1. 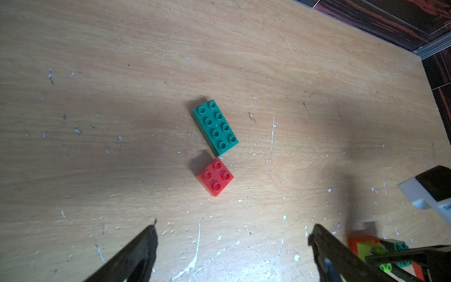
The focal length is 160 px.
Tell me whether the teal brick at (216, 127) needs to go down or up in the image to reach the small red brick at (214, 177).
Down.
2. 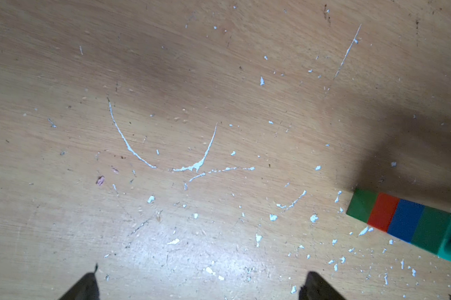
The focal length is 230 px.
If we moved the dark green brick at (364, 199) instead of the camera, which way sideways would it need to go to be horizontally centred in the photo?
Left.
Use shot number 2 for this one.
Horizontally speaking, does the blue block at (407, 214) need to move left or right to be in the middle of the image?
Left.
